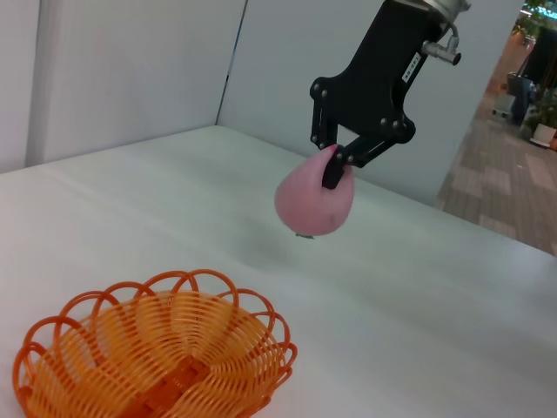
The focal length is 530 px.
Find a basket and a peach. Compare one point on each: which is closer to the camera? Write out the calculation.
Basket: at (152, 357), depth ≈ 32.5 cm
Peach: at (315, 205), depth ≈ 42.3 cm
Compare the depths: 32.5 < 42.3
Answer: basket
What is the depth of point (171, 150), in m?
0.733
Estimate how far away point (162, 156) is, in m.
0.701
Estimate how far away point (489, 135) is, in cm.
467.4
